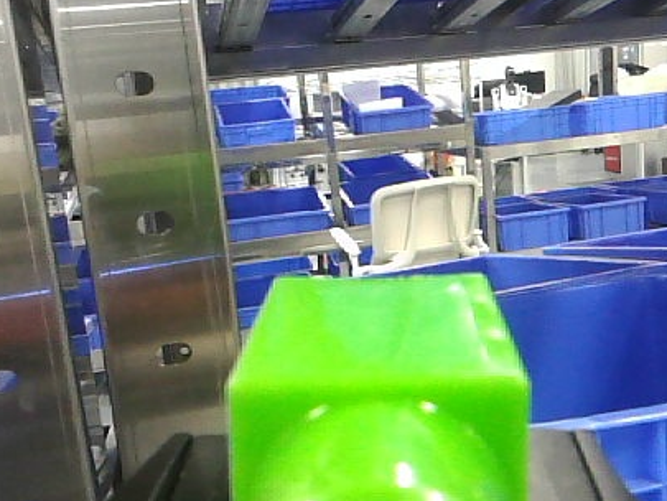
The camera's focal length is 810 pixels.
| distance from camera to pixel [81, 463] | 29.2 centimeters |
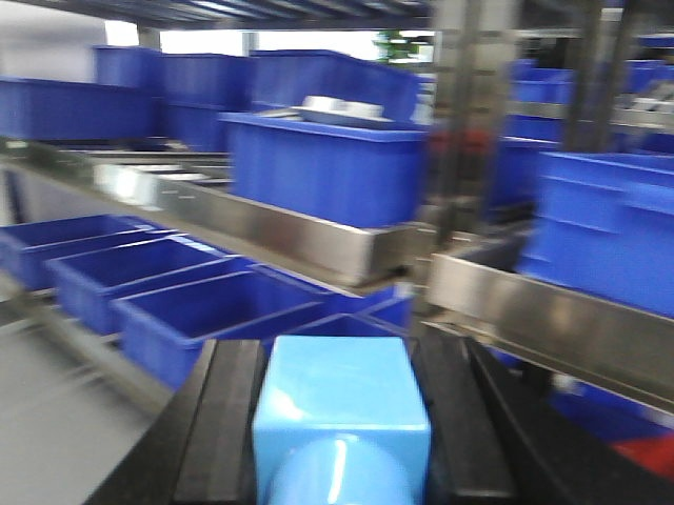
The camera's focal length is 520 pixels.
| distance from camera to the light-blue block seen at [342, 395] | 9.6 centimeters |
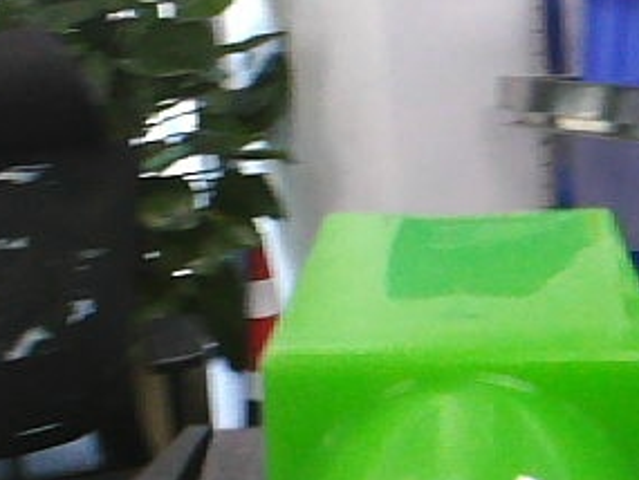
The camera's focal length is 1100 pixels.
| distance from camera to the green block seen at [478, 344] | 8.4 centimeters |
